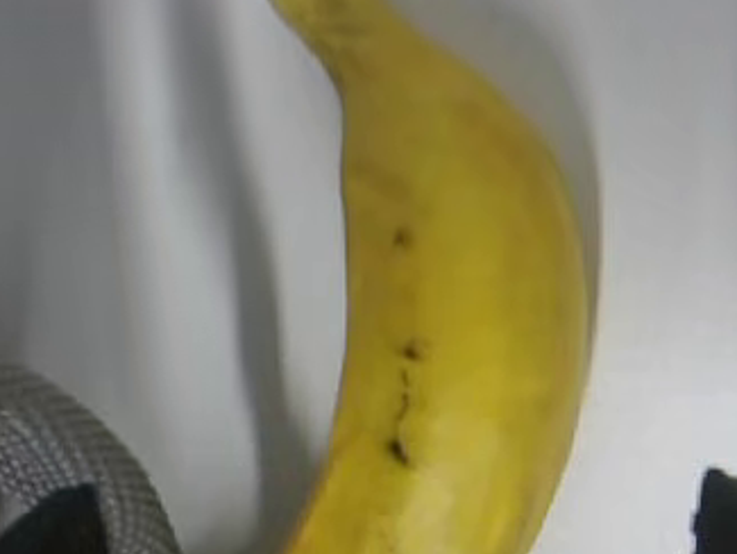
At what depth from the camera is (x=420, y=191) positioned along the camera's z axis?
0.17 m

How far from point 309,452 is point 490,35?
8.5 centimetres

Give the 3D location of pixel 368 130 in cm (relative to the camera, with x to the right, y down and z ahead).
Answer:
(0.0, -2.3, 17.4)

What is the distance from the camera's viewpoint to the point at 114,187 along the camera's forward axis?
0.22m

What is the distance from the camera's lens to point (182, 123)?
0.21m

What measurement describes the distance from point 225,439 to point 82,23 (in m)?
0.08

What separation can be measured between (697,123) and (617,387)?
1.83 inches

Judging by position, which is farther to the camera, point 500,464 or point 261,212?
point 261,212

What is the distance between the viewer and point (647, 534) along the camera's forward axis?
0.19 m

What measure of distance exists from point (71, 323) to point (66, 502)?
12.4 cm

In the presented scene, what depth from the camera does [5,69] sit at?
0.736 ft

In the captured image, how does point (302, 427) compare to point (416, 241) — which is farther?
point (302, 427)

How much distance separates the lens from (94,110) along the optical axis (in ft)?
0.71

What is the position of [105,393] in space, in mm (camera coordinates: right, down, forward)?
(-54, 24, 230)

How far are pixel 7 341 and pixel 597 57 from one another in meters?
0.14

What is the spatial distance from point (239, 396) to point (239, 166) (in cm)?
4.5

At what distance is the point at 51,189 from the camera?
0.23 meters

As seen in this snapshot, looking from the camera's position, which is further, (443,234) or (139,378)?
(139,378)

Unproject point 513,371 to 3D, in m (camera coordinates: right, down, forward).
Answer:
(0.021, 0.014, 0.161)

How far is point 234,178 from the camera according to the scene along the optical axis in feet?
0.69

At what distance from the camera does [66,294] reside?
229mm
